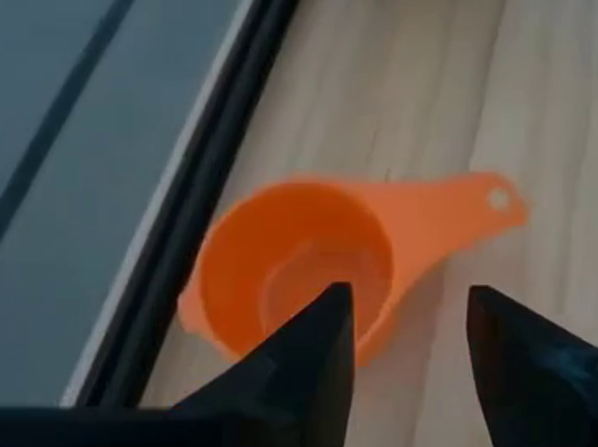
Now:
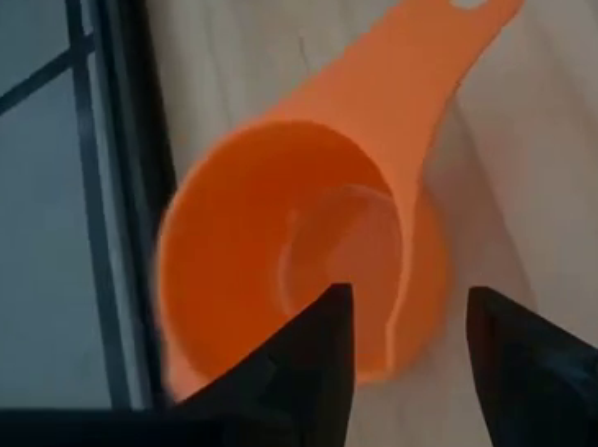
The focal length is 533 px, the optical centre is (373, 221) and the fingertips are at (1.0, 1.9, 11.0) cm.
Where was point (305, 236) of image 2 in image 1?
[305, 261]
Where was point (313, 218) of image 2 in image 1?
[317, 254]
